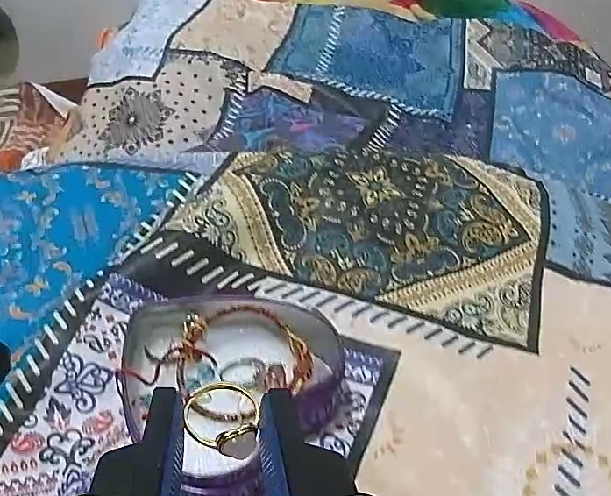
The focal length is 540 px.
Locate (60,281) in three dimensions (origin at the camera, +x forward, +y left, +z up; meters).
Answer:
(0.311, 0.151, -0.020)

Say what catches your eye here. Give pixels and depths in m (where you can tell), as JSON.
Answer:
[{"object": "purple heart-shaped tin", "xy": [322, 390], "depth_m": 0.219}, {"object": "gold ring", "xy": [220, 407]}]

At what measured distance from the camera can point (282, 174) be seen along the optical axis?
34.3 centimetres

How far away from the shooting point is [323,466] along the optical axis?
0.09m

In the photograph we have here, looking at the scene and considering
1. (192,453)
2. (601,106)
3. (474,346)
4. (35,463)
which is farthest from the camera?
(601,106)

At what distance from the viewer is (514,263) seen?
0.33 metres

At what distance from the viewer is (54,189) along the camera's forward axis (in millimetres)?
381

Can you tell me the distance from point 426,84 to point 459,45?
0.09m

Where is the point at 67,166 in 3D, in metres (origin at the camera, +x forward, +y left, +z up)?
(0.408, 0.191, 0.069)

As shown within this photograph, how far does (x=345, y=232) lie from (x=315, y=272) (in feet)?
0.11

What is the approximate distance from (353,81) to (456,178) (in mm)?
366

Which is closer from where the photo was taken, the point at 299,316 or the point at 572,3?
the point at 299,316

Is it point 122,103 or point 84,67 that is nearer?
point 122,103

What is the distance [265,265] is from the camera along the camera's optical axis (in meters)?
0.32

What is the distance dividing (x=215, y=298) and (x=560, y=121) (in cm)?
53.2

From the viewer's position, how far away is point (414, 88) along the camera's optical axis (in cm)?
68.2

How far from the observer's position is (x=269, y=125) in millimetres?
595

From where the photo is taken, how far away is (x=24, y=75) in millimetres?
1629
